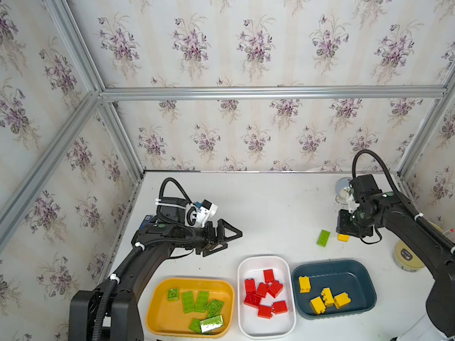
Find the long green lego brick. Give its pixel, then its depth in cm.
(188, 297), 86.6 cm
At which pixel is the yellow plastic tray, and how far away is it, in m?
(165, 317), 0.833 m
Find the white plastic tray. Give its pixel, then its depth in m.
(266, 283), 0.899 m
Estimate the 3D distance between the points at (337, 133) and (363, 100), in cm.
16.2
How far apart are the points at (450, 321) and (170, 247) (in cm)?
55.0
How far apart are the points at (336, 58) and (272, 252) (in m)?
0.702
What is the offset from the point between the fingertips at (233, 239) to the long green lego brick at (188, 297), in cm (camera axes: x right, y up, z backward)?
-14.5, -18.7, -5.0
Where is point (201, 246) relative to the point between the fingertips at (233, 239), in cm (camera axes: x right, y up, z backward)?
-7.9, -0.9, 7.3
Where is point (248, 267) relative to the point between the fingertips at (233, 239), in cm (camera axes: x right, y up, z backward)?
3.9, -10.4, -8.2
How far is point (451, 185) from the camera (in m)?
1.005
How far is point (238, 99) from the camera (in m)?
1.069
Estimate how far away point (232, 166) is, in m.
1.258
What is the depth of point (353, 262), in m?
0.888
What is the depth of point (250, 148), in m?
1.211
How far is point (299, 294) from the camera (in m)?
0.880
